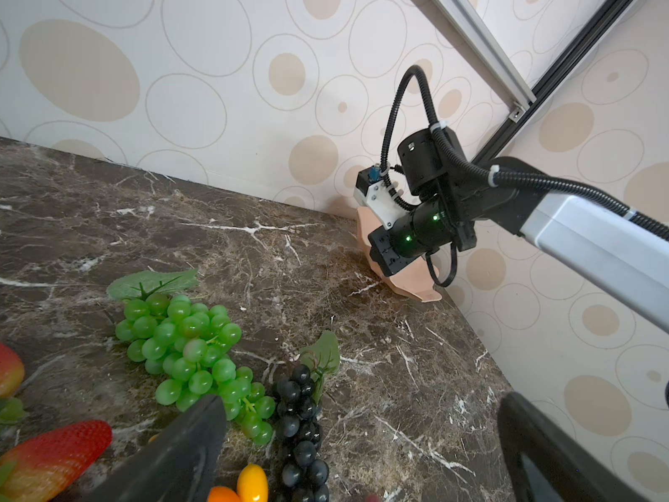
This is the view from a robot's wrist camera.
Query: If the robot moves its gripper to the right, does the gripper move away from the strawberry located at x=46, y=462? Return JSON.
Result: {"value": true}
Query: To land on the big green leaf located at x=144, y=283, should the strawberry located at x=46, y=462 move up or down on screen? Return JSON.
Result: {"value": "up"}
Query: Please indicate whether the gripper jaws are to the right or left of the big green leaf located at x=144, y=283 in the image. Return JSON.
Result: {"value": "right"}
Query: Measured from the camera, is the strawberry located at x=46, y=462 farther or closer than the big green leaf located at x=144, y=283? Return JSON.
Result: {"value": "closer"}
